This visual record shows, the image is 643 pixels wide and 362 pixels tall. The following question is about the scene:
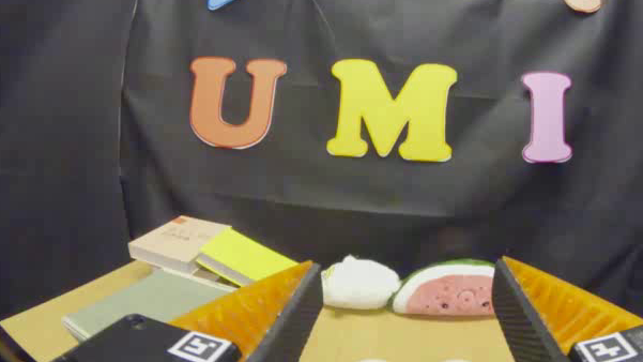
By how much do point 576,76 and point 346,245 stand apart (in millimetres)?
849

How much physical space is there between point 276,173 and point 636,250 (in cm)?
113.5

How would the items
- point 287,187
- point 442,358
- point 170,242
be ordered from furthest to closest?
point 287,187 > point 170,242 > point 442,358

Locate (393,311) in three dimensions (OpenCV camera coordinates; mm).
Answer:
(131, 325, 676)

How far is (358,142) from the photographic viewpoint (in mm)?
903

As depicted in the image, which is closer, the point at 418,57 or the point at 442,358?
the point at 442,358

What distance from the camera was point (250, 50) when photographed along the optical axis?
0.94m

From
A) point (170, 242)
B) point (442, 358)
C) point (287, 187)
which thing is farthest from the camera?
point (287, 187)

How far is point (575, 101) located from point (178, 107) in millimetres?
1185

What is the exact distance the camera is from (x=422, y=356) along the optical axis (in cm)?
50.3

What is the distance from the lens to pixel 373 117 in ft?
2.90

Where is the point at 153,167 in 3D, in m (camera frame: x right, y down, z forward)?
(-0.566, -0.023, 1.049)

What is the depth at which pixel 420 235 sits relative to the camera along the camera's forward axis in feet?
2.95

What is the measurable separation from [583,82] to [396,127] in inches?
22.10

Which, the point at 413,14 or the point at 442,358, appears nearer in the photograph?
the point at 442,358

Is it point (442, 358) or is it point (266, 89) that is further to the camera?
point (266, 89)

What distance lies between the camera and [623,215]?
0.72 meters

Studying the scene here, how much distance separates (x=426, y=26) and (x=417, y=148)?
379 mm

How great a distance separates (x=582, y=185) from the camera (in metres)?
0.76

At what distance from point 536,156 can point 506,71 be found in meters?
0.28

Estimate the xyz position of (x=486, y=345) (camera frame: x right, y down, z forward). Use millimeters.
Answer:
(264, 358, 504)

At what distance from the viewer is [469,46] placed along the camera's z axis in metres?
0.79

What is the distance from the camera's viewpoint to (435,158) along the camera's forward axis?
86.3 cm
